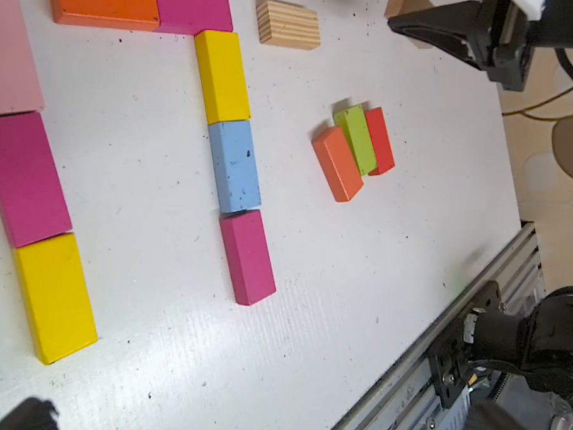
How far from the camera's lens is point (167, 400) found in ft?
0.891

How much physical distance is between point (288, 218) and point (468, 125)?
373mm

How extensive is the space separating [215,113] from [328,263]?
16.7 cm

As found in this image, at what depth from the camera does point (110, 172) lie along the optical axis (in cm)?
24.8

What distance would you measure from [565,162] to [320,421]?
1.945ft

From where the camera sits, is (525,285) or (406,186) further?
(525,285)

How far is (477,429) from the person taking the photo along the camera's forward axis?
0.314 feet

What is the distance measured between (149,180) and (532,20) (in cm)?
27.7

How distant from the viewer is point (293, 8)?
0.345 meters

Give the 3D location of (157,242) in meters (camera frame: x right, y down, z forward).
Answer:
(-0.084, 0.016, 0.269)

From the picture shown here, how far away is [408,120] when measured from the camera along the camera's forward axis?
0.488 meters

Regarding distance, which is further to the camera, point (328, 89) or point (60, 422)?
point (328, 89)

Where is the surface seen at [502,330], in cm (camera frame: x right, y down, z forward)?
(24.5, 12.1, 51.2)

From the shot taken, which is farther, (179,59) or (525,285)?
(525,285)

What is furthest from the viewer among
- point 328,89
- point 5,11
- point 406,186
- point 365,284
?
point 406,186

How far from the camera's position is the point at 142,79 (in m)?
0.263

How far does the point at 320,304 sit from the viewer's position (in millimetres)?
374

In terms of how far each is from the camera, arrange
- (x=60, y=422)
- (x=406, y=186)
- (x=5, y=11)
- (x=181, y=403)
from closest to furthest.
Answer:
(x=5, y=11)
(x=60, y=422)
(x=181, y=403)
(x=406, y=186)

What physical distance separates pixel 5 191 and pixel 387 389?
0.374 meters

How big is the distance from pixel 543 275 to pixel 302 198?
2.001ft

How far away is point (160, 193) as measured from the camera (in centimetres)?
27.1

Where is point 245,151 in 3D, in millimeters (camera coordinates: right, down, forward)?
(-31, -44, 303)

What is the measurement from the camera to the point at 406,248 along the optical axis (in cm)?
47.6
